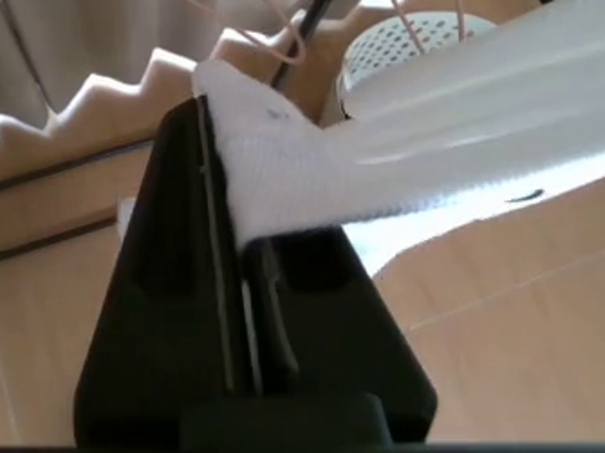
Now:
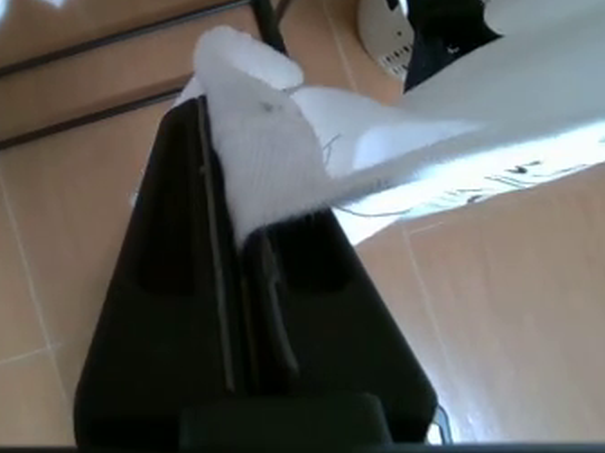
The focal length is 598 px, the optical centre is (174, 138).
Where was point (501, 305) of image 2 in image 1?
[477, 410]
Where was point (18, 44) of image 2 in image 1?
[6, 169]
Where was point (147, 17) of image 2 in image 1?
[125, 138]
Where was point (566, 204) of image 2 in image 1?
[524, 306]
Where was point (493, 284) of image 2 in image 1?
[468, 387]
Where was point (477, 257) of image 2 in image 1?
[449, 360]
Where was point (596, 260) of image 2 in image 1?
[560, 360]
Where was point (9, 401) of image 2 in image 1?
out of view
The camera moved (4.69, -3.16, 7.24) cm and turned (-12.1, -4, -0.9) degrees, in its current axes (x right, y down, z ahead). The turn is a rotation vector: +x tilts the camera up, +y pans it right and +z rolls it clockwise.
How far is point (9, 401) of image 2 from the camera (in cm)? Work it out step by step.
Same point in image 1: out of view, so can't triangulate
Depth: about 128.4 cm
